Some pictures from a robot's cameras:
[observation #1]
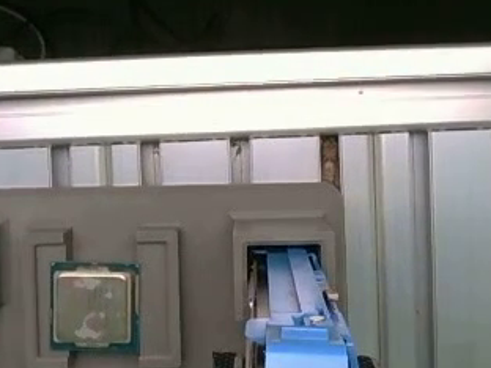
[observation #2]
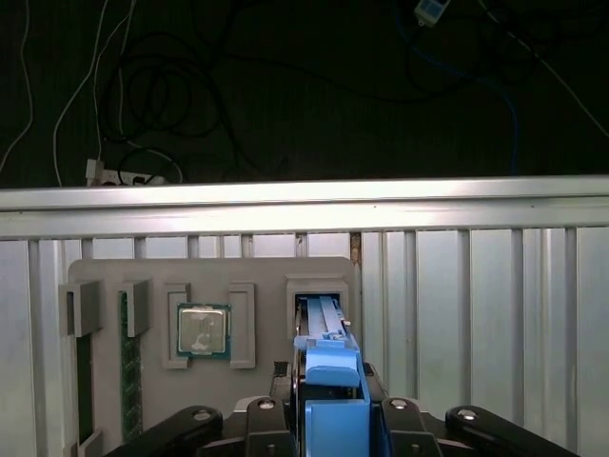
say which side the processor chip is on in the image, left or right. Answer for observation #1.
Left

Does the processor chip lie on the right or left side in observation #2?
Left

